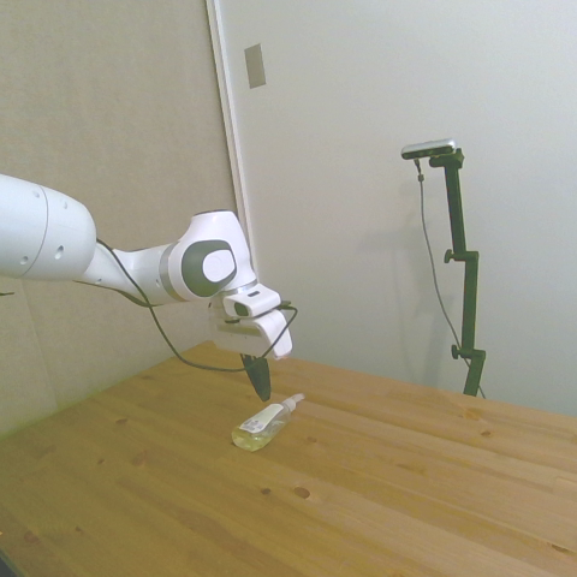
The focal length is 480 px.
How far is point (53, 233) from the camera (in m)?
0.513
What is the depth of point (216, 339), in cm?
90.2
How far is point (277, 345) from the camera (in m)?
0.760
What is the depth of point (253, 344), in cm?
80.6
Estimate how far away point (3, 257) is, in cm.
48.8
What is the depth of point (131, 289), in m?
0.749
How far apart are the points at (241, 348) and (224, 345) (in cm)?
5.7
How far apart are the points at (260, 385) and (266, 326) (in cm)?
14.8
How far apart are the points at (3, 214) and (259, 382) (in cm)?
50.7
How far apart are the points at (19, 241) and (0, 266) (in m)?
0.036
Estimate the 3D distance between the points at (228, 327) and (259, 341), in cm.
9.0
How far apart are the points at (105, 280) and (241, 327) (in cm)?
23.9
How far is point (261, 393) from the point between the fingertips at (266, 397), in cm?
2.0
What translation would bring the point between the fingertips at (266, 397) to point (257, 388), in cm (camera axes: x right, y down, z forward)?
-1.5, -1.8, -1.1
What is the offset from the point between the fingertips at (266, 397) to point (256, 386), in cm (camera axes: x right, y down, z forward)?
-1.7, -2.2, -1.0
